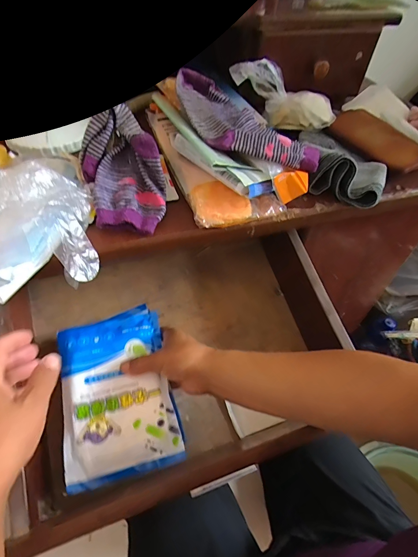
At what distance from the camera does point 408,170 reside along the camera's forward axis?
40.0 cm

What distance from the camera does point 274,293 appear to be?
0.506 meters

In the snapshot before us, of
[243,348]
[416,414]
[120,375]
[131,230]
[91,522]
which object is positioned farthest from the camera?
[243,348]

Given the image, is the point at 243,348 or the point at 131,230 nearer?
the point at 131,230

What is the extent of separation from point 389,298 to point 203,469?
0.733 meters

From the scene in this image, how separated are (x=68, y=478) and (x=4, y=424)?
14.0 cm

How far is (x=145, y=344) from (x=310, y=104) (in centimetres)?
39.9

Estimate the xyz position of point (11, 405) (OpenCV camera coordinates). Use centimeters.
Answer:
(-14.9, 9.6, 24.6)

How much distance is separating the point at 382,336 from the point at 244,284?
48.9cm

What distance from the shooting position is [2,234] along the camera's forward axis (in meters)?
0.266

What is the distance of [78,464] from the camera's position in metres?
0.346

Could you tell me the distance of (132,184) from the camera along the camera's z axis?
1.190 feet

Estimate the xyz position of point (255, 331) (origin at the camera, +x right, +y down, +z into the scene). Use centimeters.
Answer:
(7.0, 7.9, 48.6)

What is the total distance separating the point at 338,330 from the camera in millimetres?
407

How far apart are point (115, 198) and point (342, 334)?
31.6 centimetres

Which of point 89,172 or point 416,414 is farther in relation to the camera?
point 89,172

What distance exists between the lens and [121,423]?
1.200ft

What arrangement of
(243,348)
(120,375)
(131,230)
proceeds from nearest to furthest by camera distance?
(131,230) → (120,375) → (243,348)

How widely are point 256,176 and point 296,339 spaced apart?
252 mm

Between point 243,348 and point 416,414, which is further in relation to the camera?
point 243,348

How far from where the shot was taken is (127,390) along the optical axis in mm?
381

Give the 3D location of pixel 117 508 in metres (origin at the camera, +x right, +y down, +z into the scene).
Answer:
(-0.080, 0.201, 0.284)

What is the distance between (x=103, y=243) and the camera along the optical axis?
0.359 metres
